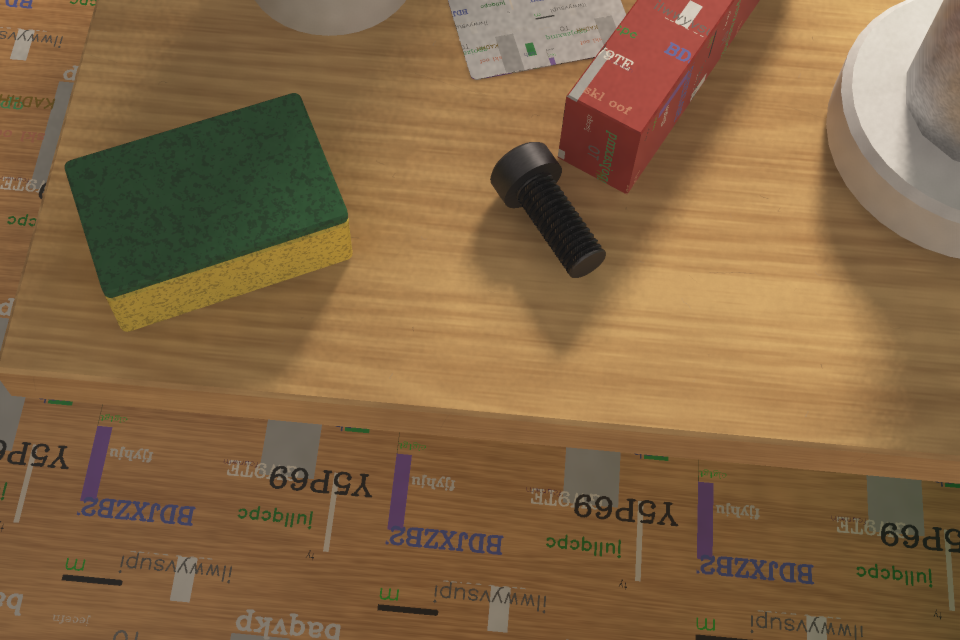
the sponge located at (209, 211) physical width: 0.108m
point-to-point distance the bolt located at (547, 205)–the sponge located at (209, 211): 0.149m
